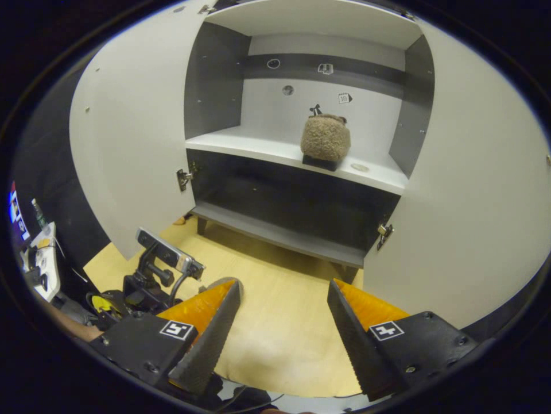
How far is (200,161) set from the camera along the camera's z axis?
0.45m

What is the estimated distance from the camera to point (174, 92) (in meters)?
0.27

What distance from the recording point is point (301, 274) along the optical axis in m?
0.44

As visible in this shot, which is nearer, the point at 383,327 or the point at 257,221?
the point at 383,327

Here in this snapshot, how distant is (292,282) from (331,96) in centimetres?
58.3

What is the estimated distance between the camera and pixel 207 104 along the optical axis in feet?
1.28

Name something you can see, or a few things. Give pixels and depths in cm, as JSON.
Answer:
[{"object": "shoe cabinet", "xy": [293, 155], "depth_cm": 31.1}]

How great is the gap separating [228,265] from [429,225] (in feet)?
1.46

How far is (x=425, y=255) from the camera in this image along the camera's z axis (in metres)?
0.14

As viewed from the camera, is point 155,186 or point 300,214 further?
point 300,214

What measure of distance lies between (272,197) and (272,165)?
0.15 metres

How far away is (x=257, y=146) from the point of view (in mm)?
347

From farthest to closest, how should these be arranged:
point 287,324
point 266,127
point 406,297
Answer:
point 266,127 → point 287,324 → point 406,297

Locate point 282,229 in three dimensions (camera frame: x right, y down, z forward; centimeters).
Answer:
(1.5, 5.9, 41.6)

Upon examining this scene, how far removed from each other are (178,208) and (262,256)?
266 mm

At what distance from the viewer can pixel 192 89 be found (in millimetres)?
317

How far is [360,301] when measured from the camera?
9.9cm

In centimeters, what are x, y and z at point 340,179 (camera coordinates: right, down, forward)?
(19.8, -9.6, 53.5)
